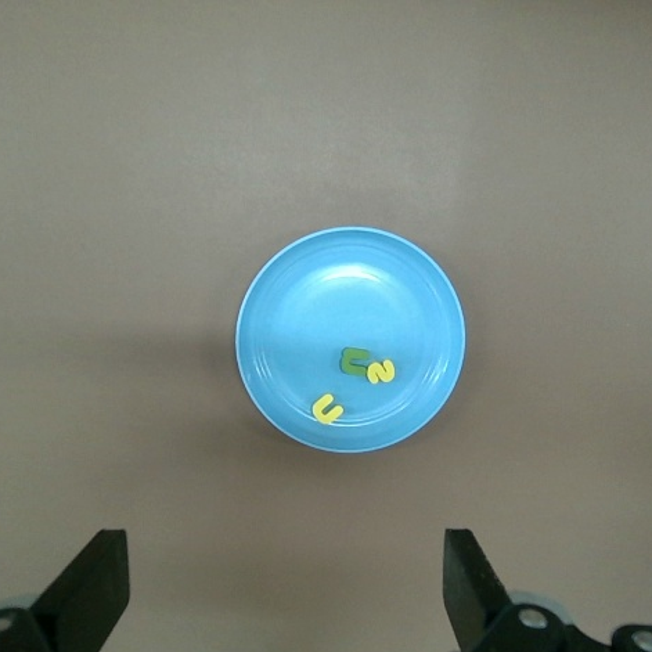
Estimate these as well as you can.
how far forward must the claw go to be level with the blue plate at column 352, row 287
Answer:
0.318 metres forward.
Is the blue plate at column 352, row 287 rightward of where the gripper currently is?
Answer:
yes
